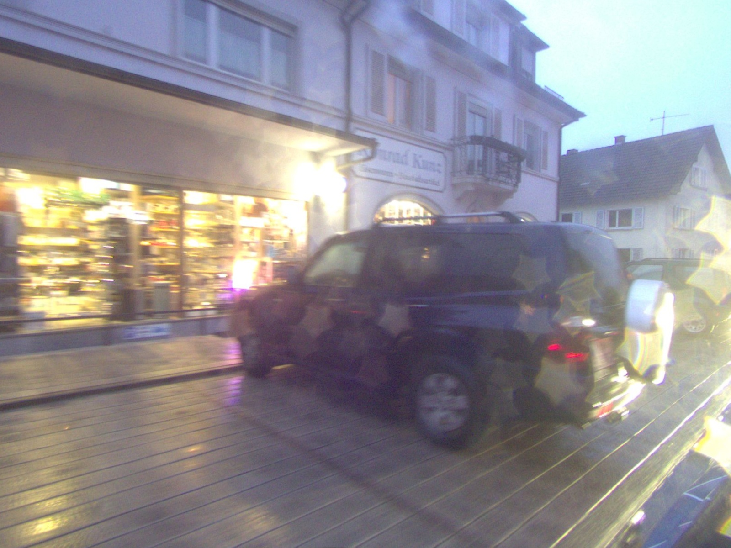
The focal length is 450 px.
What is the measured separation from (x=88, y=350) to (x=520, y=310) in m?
5.69

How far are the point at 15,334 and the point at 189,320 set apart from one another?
2.44 m

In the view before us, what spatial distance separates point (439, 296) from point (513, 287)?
60 centimetres

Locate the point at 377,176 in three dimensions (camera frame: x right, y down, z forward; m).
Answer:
(0.27, -2.27, 10.93)

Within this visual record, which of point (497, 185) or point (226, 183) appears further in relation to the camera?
point (497, 185)

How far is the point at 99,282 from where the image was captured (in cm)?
672

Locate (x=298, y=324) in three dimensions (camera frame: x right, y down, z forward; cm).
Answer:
(-74, 53, 493)

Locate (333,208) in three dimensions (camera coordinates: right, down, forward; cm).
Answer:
(-65, -131, 929)

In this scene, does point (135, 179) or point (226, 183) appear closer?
point (135, 179)

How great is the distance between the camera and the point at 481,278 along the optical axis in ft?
13.0

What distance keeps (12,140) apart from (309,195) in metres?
5.13

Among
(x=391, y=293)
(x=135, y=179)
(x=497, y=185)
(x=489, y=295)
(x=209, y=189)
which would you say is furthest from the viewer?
(x=497, y=185)

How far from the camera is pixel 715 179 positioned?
31.6m

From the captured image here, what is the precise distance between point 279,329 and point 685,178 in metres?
30.7

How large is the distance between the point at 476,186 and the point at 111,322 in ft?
33.0

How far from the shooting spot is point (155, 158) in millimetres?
7118

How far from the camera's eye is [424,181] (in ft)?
40.3

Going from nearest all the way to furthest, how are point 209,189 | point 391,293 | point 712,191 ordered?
1. point 391,293
2. point 209,189
3. point 712,191

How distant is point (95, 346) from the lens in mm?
6367

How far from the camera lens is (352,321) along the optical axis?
445 centimetres

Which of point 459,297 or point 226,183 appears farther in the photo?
point 226,183

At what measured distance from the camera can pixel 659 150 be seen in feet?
103

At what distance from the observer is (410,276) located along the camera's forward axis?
4.20 metres
